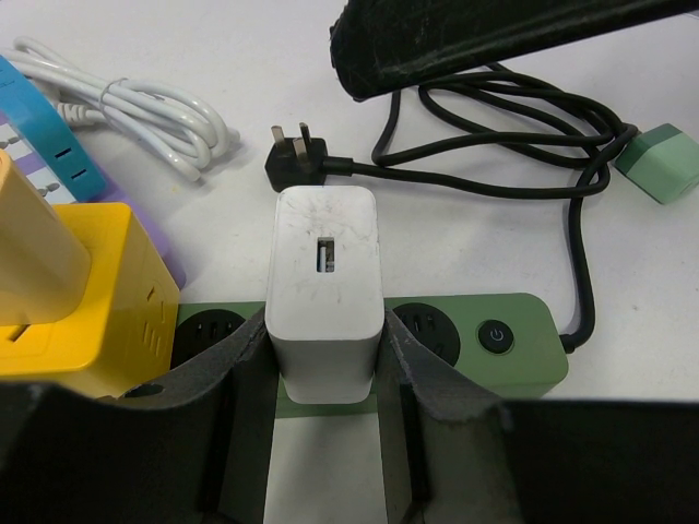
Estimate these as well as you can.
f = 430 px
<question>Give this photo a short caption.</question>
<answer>Robot gripper among plugs and cables</answer>
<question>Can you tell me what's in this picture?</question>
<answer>A gripper holds a white block-shaped adapter over a green power strip, with a black plug and cable, a bundled white cable, and yellow, blue and purple electrical items around it on a white surface.</answer>
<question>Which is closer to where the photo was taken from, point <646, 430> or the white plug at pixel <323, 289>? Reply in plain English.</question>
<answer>Point <646, 430> sits closer.</answer>
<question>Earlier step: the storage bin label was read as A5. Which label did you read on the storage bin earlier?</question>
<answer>The storage bin label read A5.</answer>
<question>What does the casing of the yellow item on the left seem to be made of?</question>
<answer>Hard plastic</answer>
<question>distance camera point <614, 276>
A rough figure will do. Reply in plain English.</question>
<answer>Point <614, 276> sits about 0.25 meters away.</answer>
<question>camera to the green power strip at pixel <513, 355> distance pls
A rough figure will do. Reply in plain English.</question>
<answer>It's 0.19 meters away.</answer>
